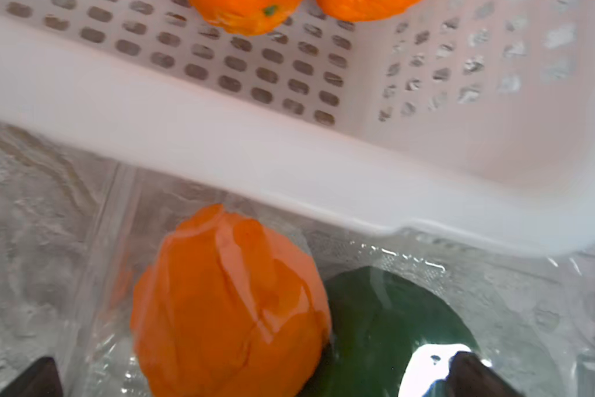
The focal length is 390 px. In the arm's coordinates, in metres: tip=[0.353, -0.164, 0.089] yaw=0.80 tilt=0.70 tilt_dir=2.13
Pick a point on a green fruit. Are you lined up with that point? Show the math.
Green fruit: pixel (378, 381)
Where the gripper would land if it went straight down: (248, 358)
Offset right in the image ~ 0.037 m
Offset up in the image ~ -0.008 m
Image right, in the arm's axes = (cos(yaw), sin(yaw)) = (cos(0.80), sin(0.80)) = (0.697, 0.717)
Image up, in the arm's axes = (-sin(yaw), cos(yaw)) = (-0.717, 0.697)
Move = offset right * image right + offset up * image up = 0.037 * (0.697, 0.717) + (-0.008) * (-0.717, 0.697) = (0.032, 0.021) m
New position = tip + move = (0.353, -0.164) + (0.032, 0.021) = (0.385, -0.143) m
Length of the move = sqrt(0.032**2 + 0.021**2) = 0.038 m
Lined up (within 0.02 m)? 0.038 >= 0.02, so no
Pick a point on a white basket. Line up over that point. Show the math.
White basket: pixel (185, 121)
Where the gripper would land if it went straight down: (248, 358)
Offset right in the image ~ -0.019 m
Offset up in the image ~ 0.050 m
Image right, in the arm's axes = (cos(yaw), sin(yaw)) = (cos(0.80), sin(0.80)) = (0.697, 0.717)
Image up, in the arm's axes = (-sin(yaw), cos(yaw)) = (-0.717, 0.697)
Move = offset right * image right + offset up * image up = -0.019 * (0.697, 0.717) + 0.050 * (-0.717, 0.697) = (-0.049, 0.021) m
New position = tip + move = (0.353, -0.164) + (-0.049, 0.021) = (0.304, -0.143) m
Length of the move = sqrt((-0.049)**2 + 0.021**2) = 0.053 m
Lined up to begin with (within 0.02 m)? 0.053 >= 0.02, so no
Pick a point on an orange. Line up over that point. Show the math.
Orange: pixel (226, 320)
Where the gripper would land if it went straight down: (248, 358)
Offset right in the image ~ -0.006 m
Offset up in the image ~ 0.009 m
Image right, in the arm's axes = (cos(yaw), sin(yaw)) = (cos(0.80), sin(0.80)) = (0.697, 0.717)
Image up, in the arm's axes = (-sin(yaw), cos(yaw)) = (-0.717, 0.697)
Move = offset right * image right + offset up * image up = -0.006 * (0.697, 0.717) + 0.009 * (-0.717, 0.697) = (-0.011, 0.002) m
New position = tip + move = (0.353, -0.164) + (-0.011, 0.002) = (0.342, -0.162) m
Length of the move = sqrt((-0.011)**2 + 0.002**2) = 0.011 m
Lined up to begin with (within 0.02 m)? 0.011 < 0.02, so yes
